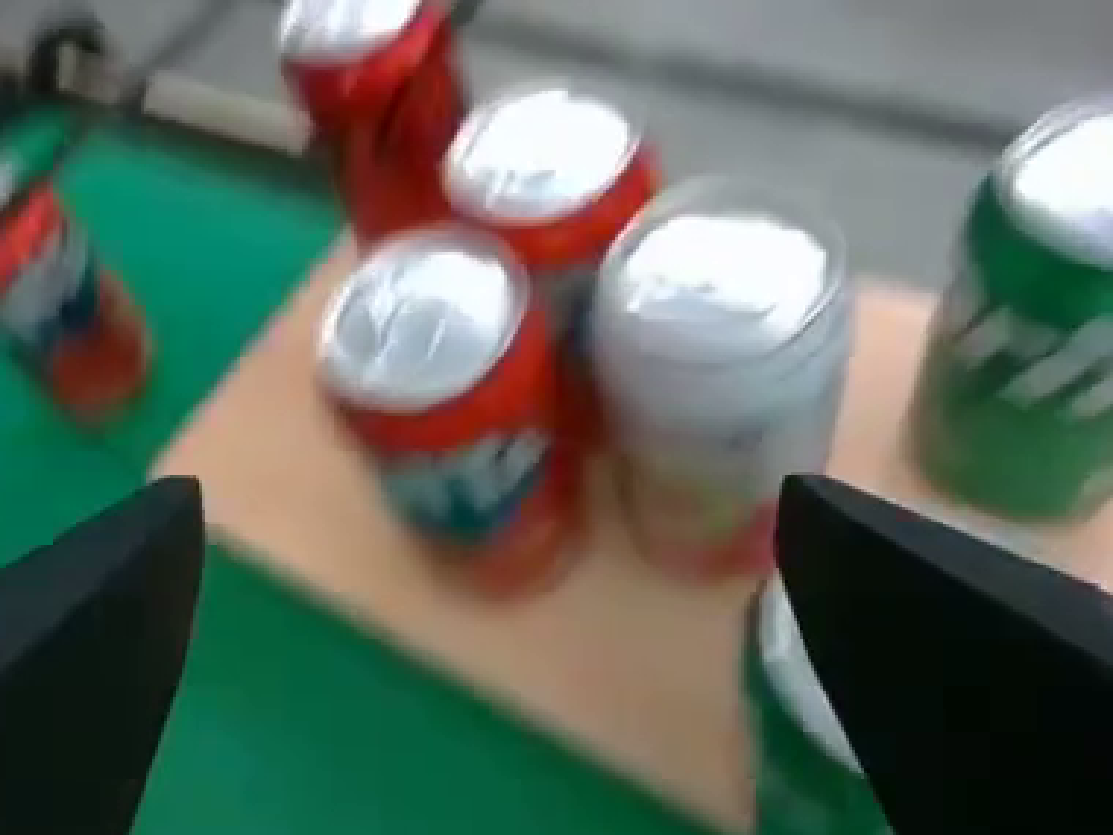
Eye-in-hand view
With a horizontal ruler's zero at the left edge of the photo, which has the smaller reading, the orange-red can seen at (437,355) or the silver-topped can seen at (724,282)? the orange-red can
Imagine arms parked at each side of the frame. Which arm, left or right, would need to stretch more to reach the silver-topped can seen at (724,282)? left
